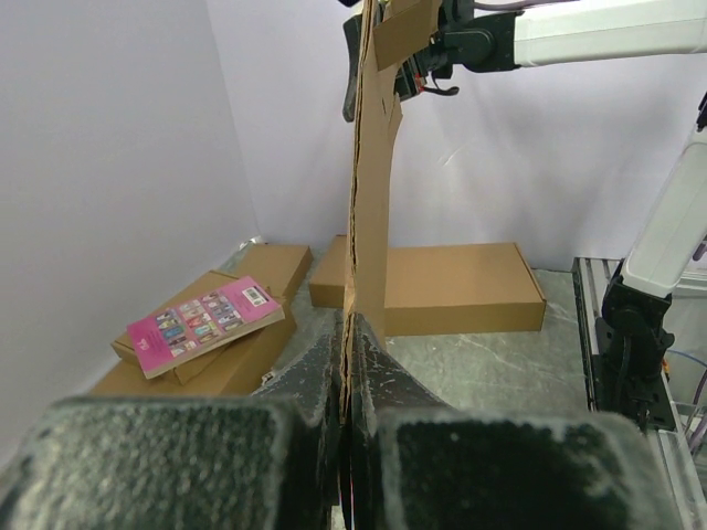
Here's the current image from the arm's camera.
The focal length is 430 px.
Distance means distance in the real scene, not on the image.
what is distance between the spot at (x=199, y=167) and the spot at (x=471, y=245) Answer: 552 millimeters.
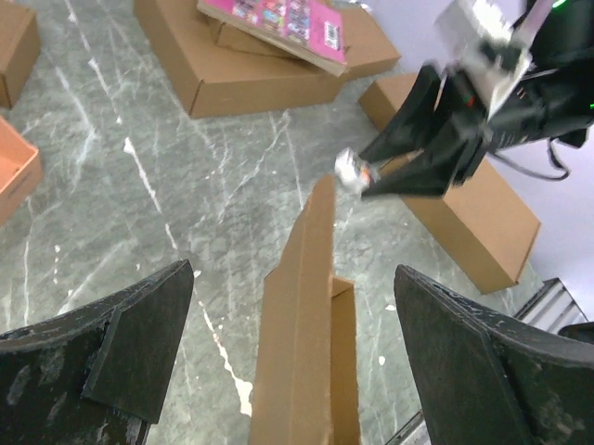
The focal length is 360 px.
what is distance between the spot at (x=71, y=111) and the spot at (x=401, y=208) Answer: 460 millimeters.
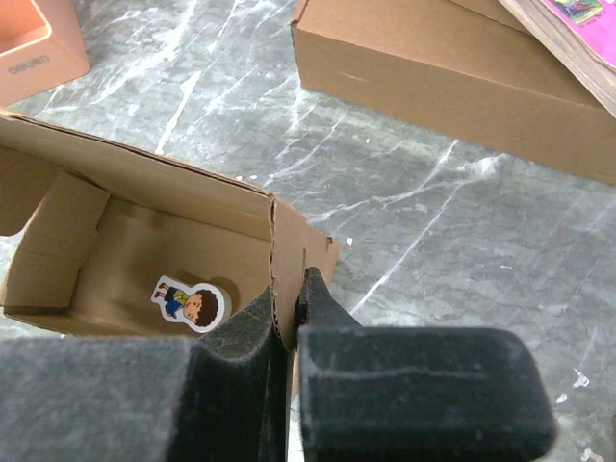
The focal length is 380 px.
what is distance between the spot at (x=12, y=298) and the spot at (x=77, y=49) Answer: 198 millimeters.
